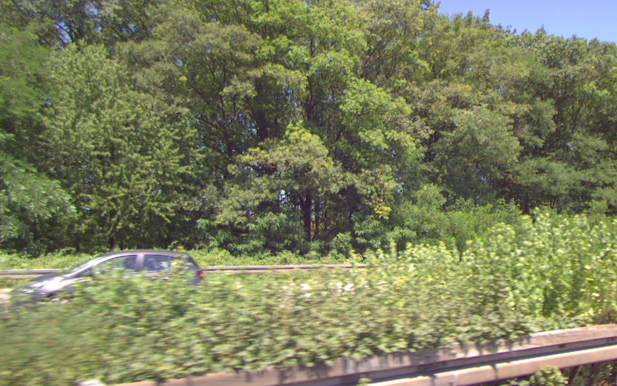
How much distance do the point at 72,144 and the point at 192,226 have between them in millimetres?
8400

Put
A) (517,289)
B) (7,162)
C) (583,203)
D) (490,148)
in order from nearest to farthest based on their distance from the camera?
(517,289), (7,162), (490,148), (583,203)

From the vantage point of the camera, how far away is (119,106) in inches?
1037

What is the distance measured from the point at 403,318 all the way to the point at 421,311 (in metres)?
0.55

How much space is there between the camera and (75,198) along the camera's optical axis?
2680 cm

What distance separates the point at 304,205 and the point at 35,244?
17.2 meters

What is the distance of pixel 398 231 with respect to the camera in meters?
30.9

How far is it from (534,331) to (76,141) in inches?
1057

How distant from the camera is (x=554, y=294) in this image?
4.21 meters

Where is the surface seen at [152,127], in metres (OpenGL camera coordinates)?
(-8.41, 3.34, -28.57)

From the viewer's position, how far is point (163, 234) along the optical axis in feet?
102

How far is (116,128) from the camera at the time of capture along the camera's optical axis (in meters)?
27.7

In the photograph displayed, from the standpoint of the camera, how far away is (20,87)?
2520cm

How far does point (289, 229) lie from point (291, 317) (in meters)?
27.4

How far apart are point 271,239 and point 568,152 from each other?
33.9 m

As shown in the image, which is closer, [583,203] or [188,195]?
[188,195]

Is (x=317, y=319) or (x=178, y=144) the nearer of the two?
(x=317, y=319)

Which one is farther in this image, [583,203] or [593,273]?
[583,203]

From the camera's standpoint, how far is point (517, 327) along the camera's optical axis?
3.59 meters

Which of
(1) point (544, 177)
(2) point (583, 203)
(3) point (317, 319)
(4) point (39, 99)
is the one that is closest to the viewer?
(3) point (317, 319)

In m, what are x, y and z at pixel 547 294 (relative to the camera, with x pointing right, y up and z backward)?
(2.14, -0.87, -4.39)

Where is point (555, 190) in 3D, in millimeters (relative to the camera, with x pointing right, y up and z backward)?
(24753, 248, -49686)

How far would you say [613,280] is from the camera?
4.07m
